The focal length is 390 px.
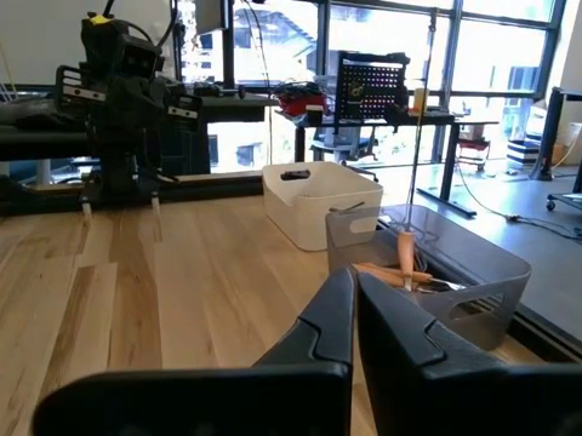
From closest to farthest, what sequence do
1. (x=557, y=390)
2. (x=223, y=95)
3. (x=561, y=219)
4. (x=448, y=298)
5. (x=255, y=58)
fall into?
(x=557, y=390) → (x=448, y=298) → (x=223, y=95) → (x=561, y=219) → (x=255, y=58)

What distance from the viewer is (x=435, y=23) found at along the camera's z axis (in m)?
3.797

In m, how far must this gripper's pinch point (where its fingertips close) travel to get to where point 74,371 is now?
0.322

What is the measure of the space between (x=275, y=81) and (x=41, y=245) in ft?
10.740

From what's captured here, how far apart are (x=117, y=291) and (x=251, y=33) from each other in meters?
3.397

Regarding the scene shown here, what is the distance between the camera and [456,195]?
3.483 meters

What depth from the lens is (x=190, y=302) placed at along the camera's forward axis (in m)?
0.435

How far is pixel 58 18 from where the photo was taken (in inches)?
107.17

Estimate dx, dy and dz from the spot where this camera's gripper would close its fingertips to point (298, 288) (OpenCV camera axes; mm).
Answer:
(-10, 64, 355)

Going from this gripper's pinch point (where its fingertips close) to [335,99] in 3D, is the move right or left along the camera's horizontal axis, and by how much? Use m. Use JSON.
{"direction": "right", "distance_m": 0.249}

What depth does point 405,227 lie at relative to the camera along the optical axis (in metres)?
0.498

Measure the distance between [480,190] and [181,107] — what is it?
3.623m

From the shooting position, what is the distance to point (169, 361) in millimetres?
348

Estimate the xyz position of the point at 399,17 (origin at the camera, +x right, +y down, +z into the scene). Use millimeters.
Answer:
(1062, -1958, 3752)

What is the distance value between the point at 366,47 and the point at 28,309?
12.748 feet

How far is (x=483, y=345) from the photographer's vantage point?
1.141ft

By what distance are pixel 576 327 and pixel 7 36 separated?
3.676 m

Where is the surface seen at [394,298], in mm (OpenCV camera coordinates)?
(22, 17, 83)

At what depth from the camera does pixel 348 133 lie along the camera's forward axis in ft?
11.505

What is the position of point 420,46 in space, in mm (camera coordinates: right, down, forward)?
(1322, -1753, 3915)

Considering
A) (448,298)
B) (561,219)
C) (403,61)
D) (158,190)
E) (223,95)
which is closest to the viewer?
(448,298)

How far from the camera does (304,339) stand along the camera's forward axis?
0.066 m

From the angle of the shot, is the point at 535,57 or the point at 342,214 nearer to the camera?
the point at 342,214

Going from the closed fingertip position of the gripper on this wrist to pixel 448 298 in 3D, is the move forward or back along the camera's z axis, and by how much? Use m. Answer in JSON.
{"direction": "forward", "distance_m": 0.196}

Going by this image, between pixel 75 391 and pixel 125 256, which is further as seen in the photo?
pixel 125 256

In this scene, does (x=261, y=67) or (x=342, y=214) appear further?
(x=261, y=67)

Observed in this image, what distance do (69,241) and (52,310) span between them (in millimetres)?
179
